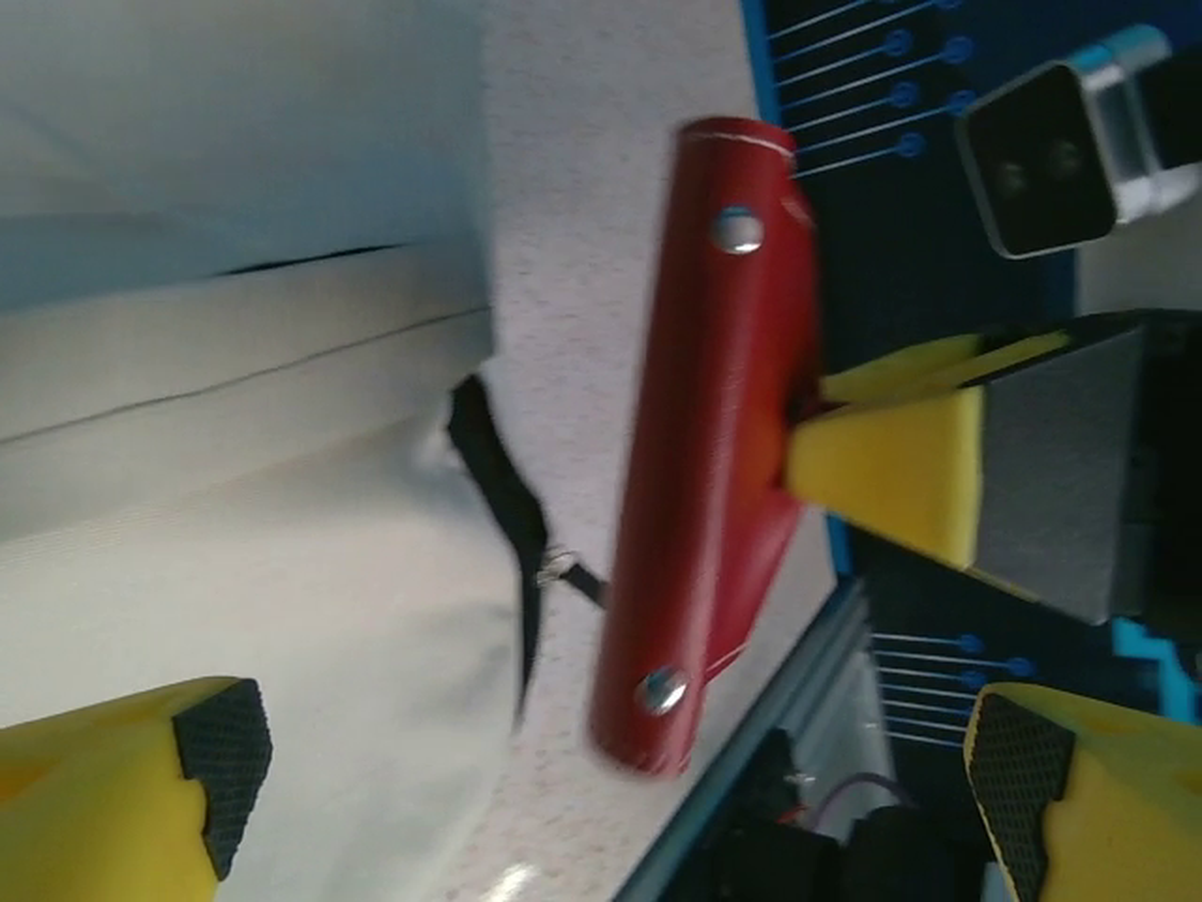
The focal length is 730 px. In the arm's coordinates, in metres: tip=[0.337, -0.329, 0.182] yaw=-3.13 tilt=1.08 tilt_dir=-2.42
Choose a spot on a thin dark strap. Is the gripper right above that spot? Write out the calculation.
Thin dark strap: at (496, 491)
Spot straight below the gripper: (181, 644)
Offset right in the picture ≈ 0.093 m
Offset up in the picture ≈ 0.041 m
Picture right, in the arm's axes = (cos(yaw), sin(yaw)) = (cos(-3.13), sin(-3.13)) = (-1.000, -0.012)
Picture up, in the arm's axes = (-sin(yaw), cos(yaw)) = (0.012, -1.000)
Move = offset right * picture right + offset up * picture up = 0.093 * (-1.000, -0.012) + 0.041 * (0.012, -1.000) = (-0.093, -0.042) m
New position = tip + move = (0.337, -0.329) + (-0.093, -0.042) = (0.244, -0.371) m
Distance to move = sqrt((-0.093)^2 + (-0.042)^2) = 0.102 m
Lined up (within 0.02 m)? 0.102 >= 0.02, so no
